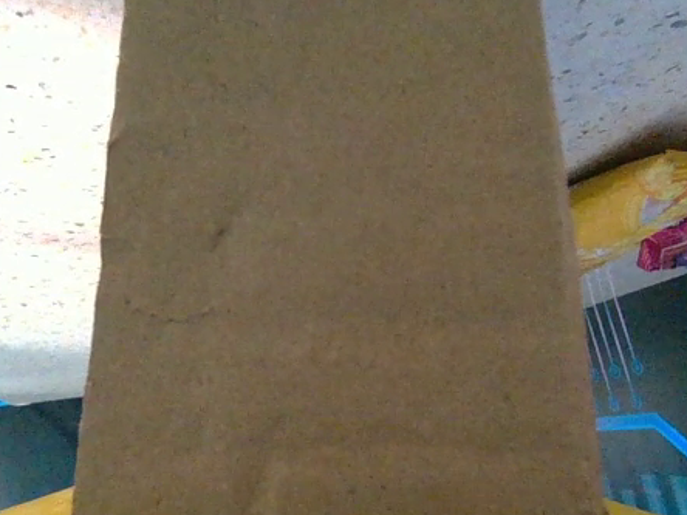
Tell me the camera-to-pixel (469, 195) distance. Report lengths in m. 0.062
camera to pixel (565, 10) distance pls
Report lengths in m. 0.149
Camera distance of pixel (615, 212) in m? 0.253
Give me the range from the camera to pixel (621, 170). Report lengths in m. 0.240
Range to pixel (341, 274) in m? 0.060
